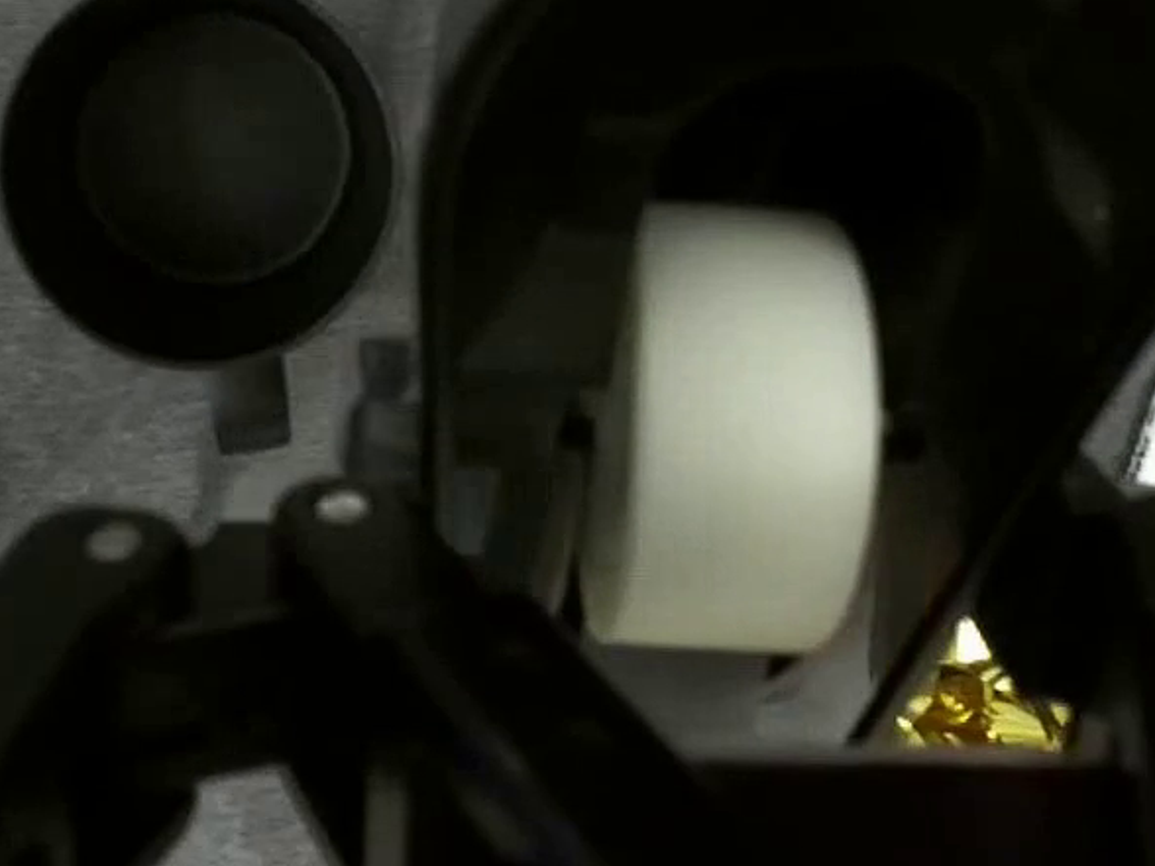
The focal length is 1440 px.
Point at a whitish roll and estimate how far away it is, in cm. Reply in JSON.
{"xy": [735, 434], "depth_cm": 11.8}
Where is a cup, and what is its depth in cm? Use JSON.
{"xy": [207, 152], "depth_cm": 38.0}
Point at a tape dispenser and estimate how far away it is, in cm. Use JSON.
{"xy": [835, 54], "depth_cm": 10.4}
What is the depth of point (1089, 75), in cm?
10.3
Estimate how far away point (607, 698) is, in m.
0.092
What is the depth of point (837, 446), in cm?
11.7
